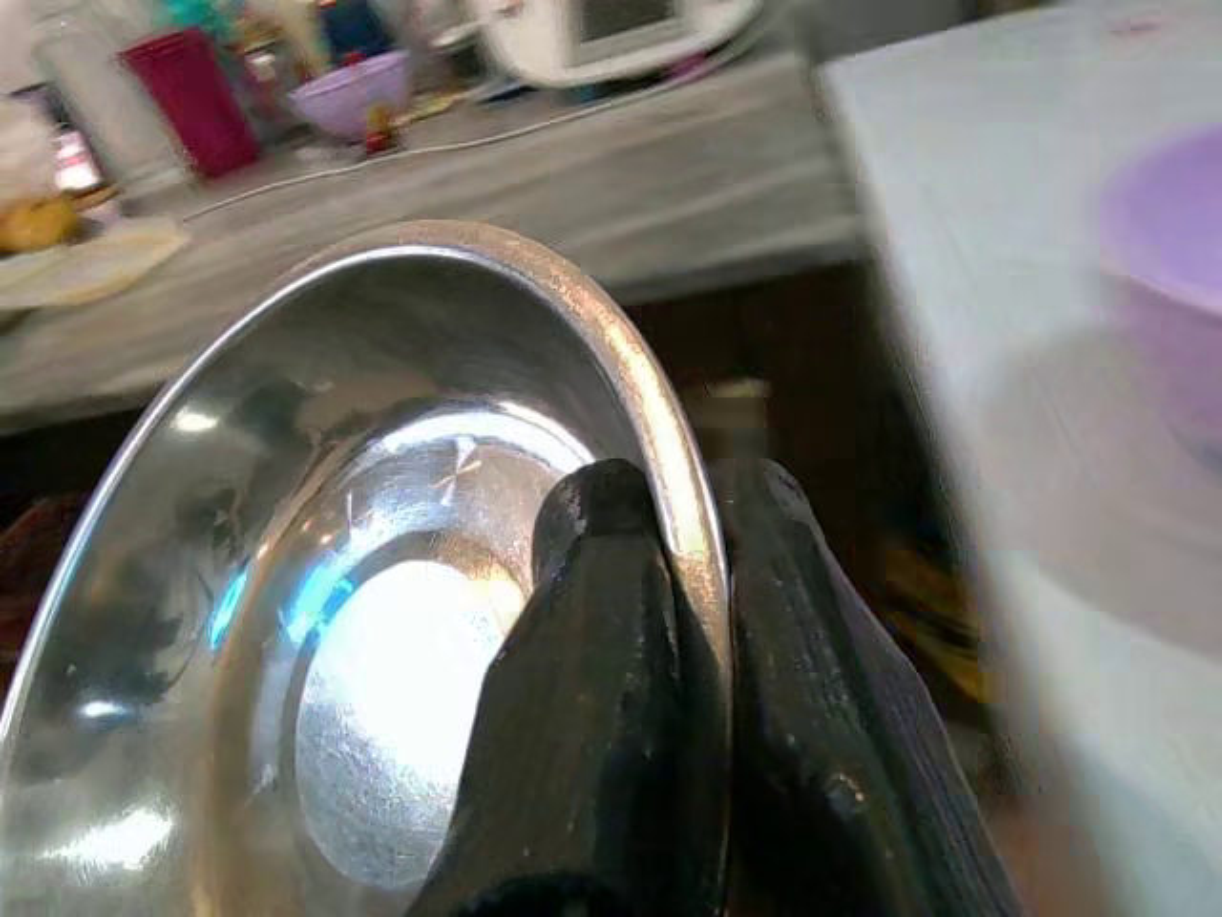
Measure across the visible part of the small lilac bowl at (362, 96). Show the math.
True size ≈ 11.3 cm
Endpoints: (311, 121), (406, 77)
Size in pixels = sqrt((406 - 311)^2 + (121 - 77)^2) = 105 px
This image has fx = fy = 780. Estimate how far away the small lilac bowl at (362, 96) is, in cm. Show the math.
Distance = focal length * true size / size in pixels = 780 * 11.3 / 105 = 83.9 cm
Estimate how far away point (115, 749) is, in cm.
15.6
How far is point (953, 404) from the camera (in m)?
0.23
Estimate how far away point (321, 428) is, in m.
0.16
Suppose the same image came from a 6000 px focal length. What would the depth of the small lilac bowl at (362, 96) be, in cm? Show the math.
Distance = focal length * true size / size in pixels = 6000 * 11.3 / 105 = 645.7 cm
